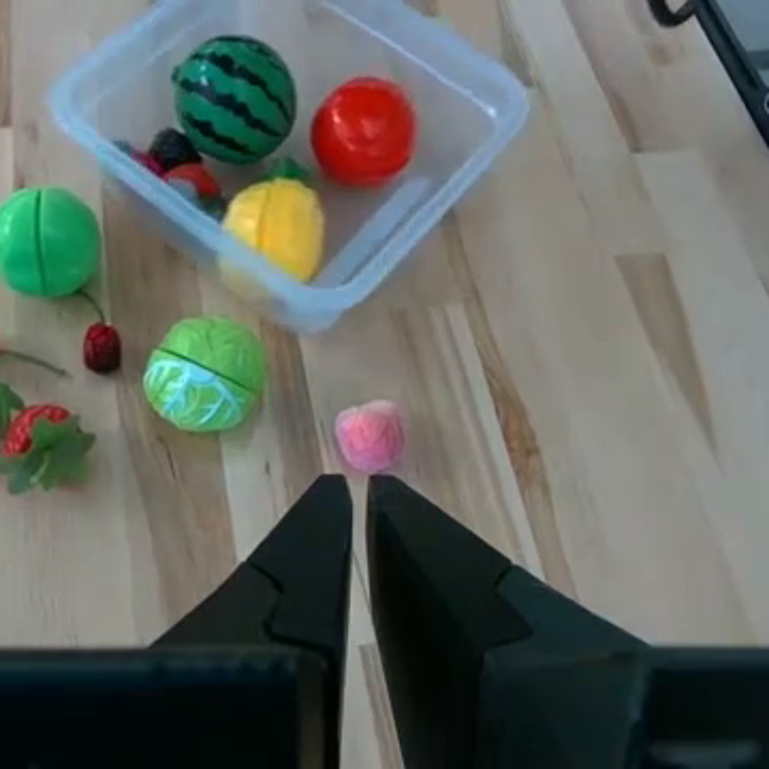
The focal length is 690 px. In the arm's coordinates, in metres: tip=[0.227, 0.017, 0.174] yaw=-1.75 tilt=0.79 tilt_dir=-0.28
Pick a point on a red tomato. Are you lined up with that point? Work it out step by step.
Red tomato: at (366, 118)
Going straight down, the gripper lands at: (289, 638)
Error right in the image ≈ 0.032 m
Error up in the image ≈ 0.237 m
Image right, in the arm's axes = (cos(yaw), sin(yaw)) = (cos(-1.75), sin(-1.75)) = (-0.178, -0.984)
Image up, in the arm's axes = (-sin(yaw), cos(yaw)) = (0.984, -0.178)
Move = error right * image right + error up * image up = 0.032 * (-0.178, -0.984) + 0.237 * (0.984, -0.178) = (0.228, -0.074) m
New position = tip + move = (0.227, 0.017) + (0.228, -0.074) = (0.455, -0.057) m
Distance to move = sqrt(0.228^2 + (-0.074)^2) = 0.240 m
Lined up (within 0.02 m)? 0.240 >= 0.02, so no
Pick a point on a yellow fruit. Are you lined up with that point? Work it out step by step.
Yellow fruit: at (274, 216)
Going straight down, the gripper lands at: (289, 638)
Error right in the image ≈ -0.011 m
Error up in the image ≈ 0.164 m
Image right, in the arm's axes = (cos(yaw), sin(yaw)) = (cos(-1.75), sin(-1.75)) = (-0.178, -0.984)
Image up, in the arm's axes = (-sin(yaw), cos(yaw)) = (0.984, -0.178)
Move = error right * image right + error up * image up = -0.011 * (-0.178, -0.984) + 0.164 * (0.984, -0.178) = (0.163, -0.018) m
New position = tip + move = (0.227, 0.017) + (0.163, -0.018) = (0.390, -0.001) m
Distance to move = sqrt(0.163^2 + (-0.018)^2) = 0.164 m
Lined up (within 0.02 m)? 0.164 >= 0.02, so no
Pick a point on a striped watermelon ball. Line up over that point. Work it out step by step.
Striped watermelon ball: at (231, 82)
Going straight down, the gripper lands at: (289, 638)
Error right in the image ≈ -0.033 m
Error up in the image ≈ 0.240 m
Image right, in the arm's axes = (cos(yaw), sin(yaw)) = (cos(-1.75), sin(-1.75)) = (-0.178, -0.984)
Image up, in the arm's axes = (-sin(yaw), cos(yaw)) = (0.984, -0.178)
Move = error right * image right + error up * image up = -0.033 * (-0.178, -0.984) + 0.240 * (0.984, -0.178) = (0.242, -0.010) m
New position = tip + move = (0.227, 0.017) + (0.242, -0.010) = (0.469, 0.007) m
Distance to move = sqrt(0.242^2 + (-0.010)^2) = 0.242 m
Lined up already (within 0.02 m)? 0.242 >= 0.02, so no
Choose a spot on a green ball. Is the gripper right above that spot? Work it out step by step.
Green ball: at (41, 227)
Going straight down, the gripper lands at: (289, 638)
Error right in the image ≈ -0.112 m
Error up in the image ≈ 0.162 m
Image right, in the arm's axes = (cos(yaw), sin(yaw)) = (cos(-1.75), sin(-1.75)) = (-0.178, -0.984)
Image up, in the arm's axes = (-sin(yaw), cos(yaw)) = (0.984, -0.178)
Move = error right * image right + error up * image up = -0.112 * (-0.178, -0.984) + 0.162 * (0.984, -0.178) = (0.179, 0.081) m
New position = tip + move = (0.227, 0.017) + (0.179, 0.081) = (0.406, 0.098) m
Distance to move = sqrt(0.179^2 + 0.081^2) = 0.196 m
Lined up (within 0.02 m)? 0.196 >= 0.02, so no
